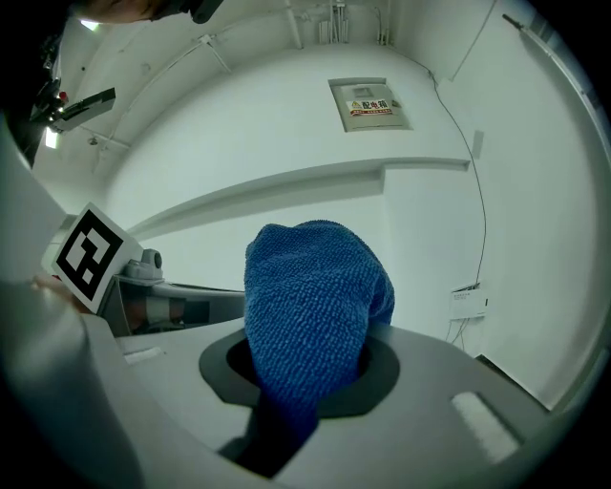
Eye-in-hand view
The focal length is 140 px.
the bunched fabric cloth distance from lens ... 0.061 m
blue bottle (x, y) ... blue bottle not found
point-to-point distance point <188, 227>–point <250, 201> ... 0.670 m
